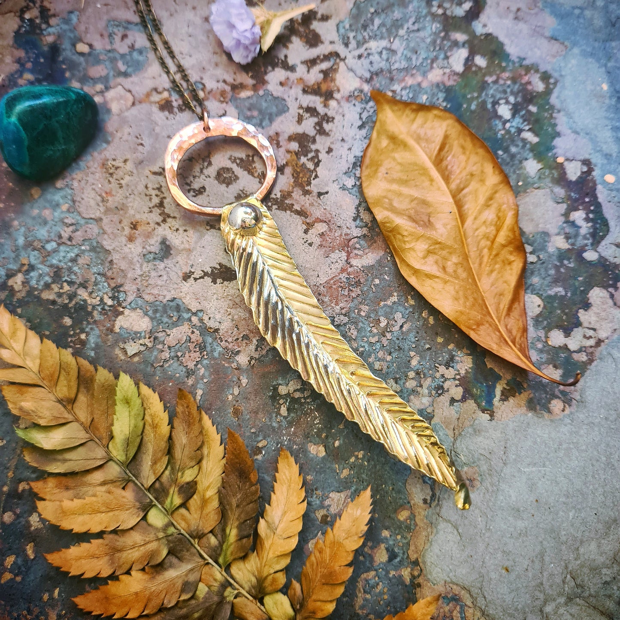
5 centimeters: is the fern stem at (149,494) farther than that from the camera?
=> Yes.
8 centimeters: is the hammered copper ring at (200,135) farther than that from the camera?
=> Yes.
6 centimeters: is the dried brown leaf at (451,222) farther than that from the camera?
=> Yes.
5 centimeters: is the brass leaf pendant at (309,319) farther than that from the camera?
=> Yes.
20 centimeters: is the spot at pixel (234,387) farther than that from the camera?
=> No.
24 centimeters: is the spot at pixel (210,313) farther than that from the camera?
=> No.
